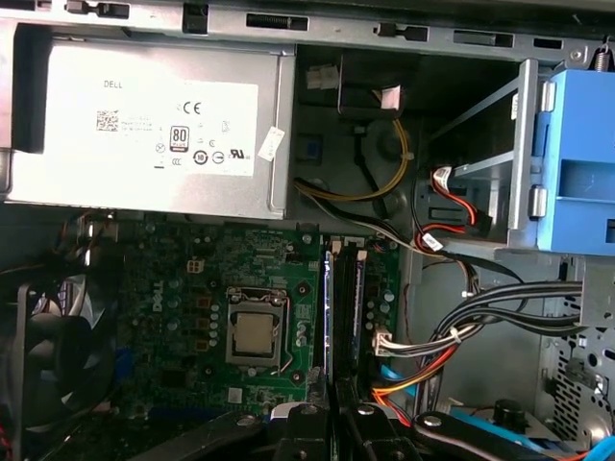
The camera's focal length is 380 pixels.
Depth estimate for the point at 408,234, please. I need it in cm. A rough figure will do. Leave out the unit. 33
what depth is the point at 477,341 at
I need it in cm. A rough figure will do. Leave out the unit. 35
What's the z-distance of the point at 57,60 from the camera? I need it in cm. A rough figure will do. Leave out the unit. 17
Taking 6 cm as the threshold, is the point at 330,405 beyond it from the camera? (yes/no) Yes.
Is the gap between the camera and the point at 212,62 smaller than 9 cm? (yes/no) No.
